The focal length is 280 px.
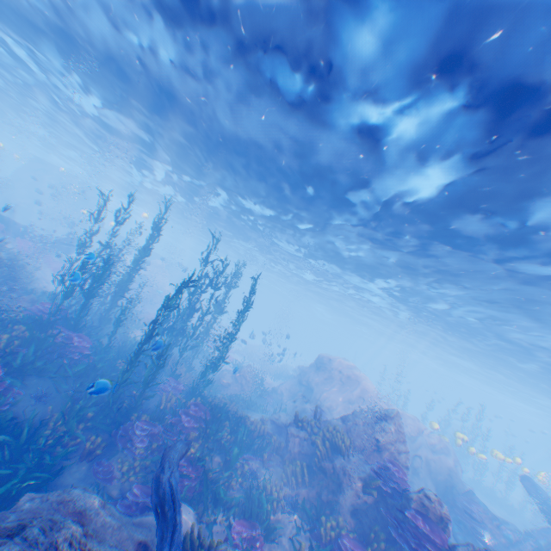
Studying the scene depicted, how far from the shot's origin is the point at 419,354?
5219cm

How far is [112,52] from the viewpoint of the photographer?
1186 cm

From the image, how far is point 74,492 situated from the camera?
225 inches

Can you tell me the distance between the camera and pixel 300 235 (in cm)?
2212

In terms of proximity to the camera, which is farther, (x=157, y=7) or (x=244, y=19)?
(x=157, y=7)

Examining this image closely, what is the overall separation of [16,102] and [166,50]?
26.8 m

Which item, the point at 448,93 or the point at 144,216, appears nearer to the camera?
the point at 448,93

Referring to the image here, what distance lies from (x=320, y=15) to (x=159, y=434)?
12.9 m

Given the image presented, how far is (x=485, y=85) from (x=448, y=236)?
7336mm

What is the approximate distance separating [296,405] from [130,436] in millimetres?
12712

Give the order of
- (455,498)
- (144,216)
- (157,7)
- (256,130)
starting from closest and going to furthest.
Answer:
1. (157,7)
2. (256,130)
3. (455,498)
4. (144,216)

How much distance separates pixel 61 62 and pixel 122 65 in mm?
5566

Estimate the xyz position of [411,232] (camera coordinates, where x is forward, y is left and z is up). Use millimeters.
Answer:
(13711, -6791, 2121)

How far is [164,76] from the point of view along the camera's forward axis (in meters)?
11.6

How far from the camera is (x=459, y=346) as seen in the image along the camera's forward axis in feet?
102

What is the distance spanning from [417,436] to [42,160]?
175ft

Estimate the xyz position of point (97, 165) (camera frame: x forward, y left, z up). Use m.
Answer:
(34.28, 22.12, 13.66)

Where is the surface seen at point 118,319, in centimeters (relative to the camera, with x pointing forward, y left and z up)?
(1304, 744, -210)

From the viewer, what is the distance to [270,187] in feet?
54.3

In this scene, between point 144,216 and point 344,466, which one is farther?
point 144,216

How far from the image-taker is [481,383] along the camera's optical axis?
1924 inches

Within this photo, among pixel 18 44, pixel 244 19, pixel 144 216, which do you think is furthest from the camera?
pixel 144 216

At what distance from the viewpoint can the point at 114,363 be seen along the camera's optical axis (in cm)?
1218
